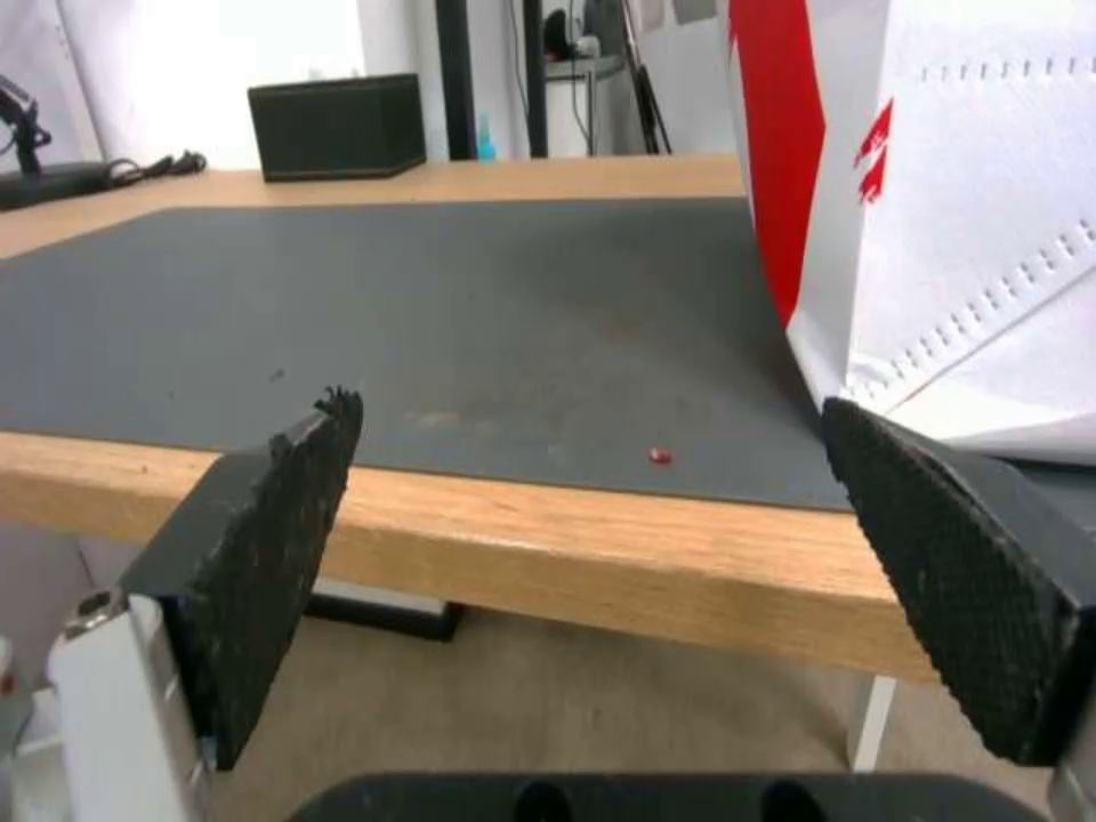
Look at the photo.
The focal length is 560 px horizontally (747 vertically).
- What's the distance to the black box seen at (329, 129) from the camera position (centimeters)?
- It's roughly 75.4 centimeters from the lens.
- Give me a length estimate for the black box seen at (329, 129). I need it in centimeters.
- I'd say 22.8 centimeters.
